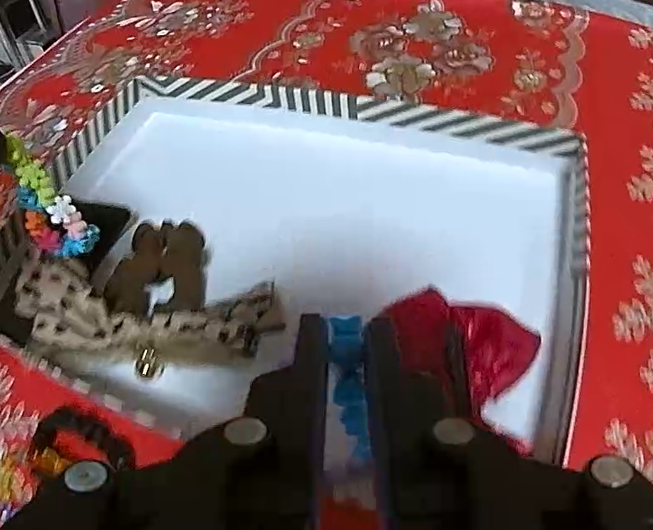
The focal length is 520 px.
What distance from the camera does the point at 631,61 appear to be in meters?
0.371

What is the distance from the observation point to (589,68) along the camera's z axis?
369 mm

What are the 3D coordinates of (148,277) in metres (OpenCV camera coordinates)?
(-0.096, 0.008, 0.269)

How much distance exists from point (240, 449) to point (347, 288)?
0.199 metres

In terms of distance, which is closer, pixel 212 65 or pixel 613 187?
pixel 613 187

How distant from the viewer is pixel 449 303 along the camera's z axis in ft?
0.803

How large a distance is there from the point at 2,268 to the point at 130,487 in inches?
10.93

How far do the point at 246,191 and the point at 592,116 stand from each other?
10.13 inches

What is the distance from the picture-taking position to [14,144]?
0.567ft

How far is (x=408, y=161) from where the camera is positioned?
32.2 cm

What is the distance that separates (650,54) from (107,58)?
0.542 metres

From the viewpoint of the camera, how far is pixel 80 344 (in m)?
0.237

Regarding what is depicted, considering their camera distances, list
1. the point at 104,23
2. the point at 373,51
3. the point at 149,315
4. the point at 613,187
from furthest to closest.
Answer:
the point at 104,23
the point at 373,51
the point at 613,187
the point at 149,315

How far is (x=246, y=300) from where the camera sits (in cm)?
24.1

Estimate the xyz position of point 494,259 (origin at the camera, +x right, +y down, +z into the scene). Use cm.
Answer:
(9.2, -0.2, 27.3)

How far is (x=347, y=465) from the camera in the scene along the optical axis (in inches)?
8.57

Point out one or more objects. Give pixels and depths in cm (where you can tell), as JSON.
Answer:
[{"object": "red bow", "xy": [477, 339], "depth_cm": 22.6}, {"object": "tray", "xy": [360, 199], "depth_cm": 30.9}, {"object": "blue bead bracelet", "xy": [351, 396]}, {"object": "leopard-print bow", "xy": [159, 325], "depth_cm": 25.0}]
